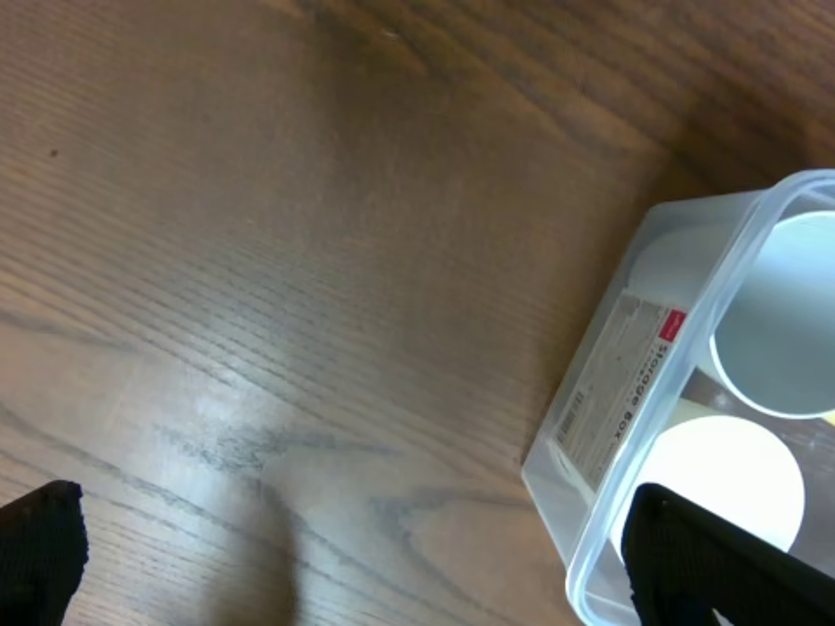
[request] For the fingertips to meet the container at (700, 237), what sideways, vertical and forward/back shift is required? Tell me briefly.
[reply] Looks like 14.1cm right, 0.1cm up and 14.4cm forward.
